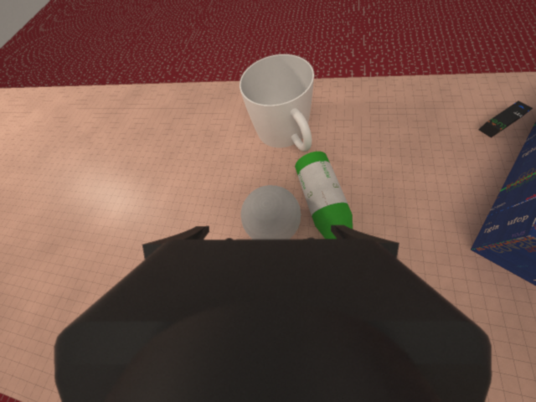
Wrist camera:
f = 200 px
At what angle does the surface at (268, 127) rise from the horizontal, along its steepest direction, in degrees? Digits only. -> 86
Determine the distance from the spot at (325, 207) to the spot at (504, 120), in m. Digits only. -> 0.256
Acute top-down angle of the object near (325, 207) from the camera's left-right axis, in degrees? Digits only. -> 77
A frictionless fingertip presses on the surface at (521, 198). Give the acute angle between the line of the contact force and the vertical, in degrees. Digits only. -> 90
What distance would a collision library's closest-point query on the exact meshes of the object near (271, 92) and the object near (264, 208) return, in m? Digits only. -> 0.060
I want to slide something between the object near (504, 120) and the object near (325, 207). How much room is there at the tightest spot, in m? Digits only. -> 0.201
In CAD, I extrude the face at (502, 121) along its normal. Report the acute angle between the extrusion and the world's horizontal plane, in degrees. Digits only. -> 90
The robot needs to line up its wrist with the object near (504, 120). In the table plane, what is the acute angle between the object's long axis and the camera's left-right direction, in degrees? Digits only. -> 32
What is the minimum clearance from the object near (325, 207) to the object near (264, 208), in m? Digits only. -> 0.012
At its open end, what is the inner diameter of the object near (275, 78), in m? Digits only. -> 0.087
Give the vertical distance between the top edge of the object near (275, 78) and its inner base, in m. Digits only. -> 0.078
